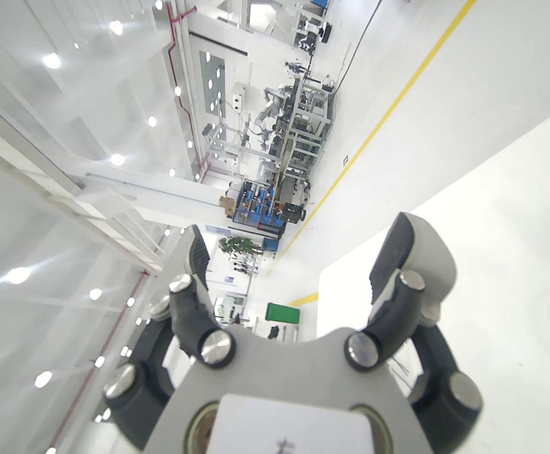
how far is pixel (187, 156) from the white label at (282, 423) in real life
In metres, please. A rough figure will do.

7.9

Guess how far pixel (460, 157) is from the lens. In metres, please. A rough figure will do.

1.1

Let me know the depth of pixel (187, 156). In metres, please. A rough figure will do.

6.7

